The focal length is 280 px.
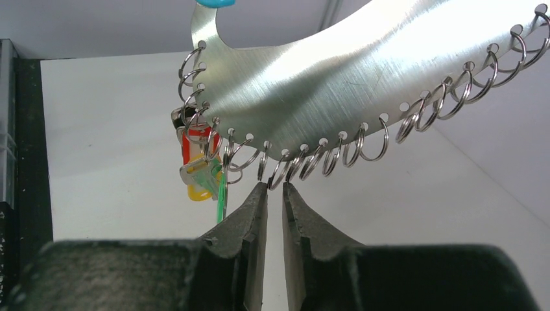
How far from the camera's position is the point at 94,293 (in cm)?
3.0

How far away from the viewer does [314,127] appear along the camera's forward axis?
12.6 centimetres

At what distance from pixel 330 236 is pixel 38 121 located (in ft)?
1.667

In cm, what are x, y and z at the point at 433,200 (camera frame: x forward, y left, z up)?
(47.3, -26.6, -7.6)

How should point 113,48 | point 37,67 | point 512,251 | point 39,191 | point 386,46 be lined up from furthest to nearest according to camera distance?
point 113,48, point 37,67, point 512,251, point 39,191, point 386,46

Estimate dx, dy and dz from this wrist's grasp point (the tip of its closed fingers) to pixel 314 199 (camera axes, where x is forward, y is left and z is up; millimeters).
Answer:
(272, -57, -48)

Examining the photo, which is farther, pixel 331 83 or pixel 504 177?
pixel 504 177

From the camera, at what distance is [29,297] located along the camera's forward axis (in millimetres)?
30

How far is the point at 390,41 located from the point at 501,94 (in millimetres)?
526

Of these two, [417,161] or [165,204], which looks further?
[417,161]

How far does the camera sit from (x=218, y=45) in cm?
11.8

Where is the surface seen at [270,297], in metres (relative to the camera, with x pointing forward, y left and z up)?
(0.316, 0.009, -0.161)

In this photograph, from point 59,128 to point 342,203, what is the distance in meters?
0.436

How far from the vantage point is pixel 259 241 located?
0.271 ft

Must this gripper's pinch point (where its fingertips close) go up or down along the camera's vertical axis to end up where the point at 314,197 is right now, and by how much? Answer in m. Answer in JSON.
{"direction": "down", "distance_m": 0.047}

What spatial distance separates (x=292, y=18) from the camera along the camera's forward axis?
751 millimetres

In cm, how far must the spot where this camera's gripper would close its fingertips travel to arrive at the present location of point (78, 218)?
30.0

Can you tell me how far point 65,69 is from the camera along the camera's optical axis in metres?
0.491

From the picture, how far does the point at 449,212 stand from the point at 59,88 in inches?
26.88

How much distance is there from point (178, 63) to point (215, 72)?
517mm

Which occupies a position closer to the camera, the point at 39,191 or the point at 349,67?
the point at 349,67

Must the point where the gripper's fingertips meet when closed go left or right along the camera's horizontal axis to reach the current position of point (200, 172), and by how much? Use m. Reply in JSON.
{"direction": "left", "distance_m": 0.041}

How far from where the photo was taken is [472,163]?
56.3cm

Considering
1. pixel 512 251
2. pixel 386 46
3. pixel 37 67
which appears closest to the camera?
pixel 386 46

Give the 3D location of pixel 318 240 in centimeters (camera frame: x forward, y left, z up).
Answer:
(7.4, -1.1, -2.3)

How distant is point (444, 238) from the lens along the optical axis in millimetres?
425
